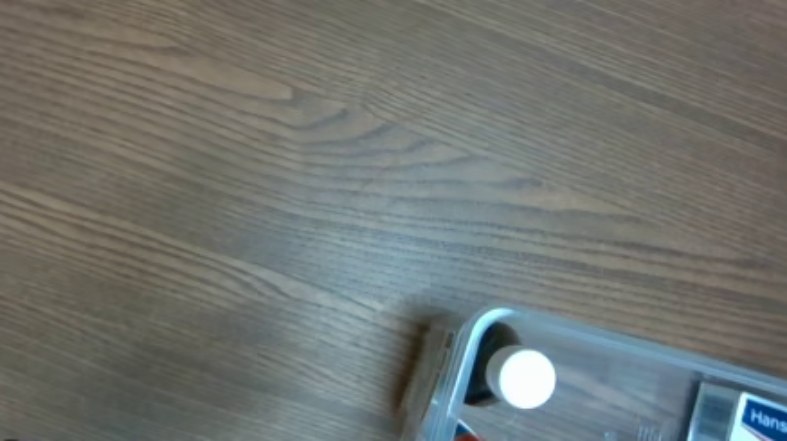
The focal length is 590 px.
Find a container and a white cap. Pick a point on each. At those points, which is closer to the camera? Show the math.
Container: pixel (616, 409), depth ≈ 41.7 cm
White cap: pixel (521, 371), depth ≈ 29.0 cm
Compare the depths: 29.0 < 41.7
Closer to the camera: white cap
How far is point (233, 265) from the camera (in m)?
0.389
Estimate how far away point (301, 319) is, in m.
0.394
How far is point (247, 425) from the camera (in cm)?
38.8
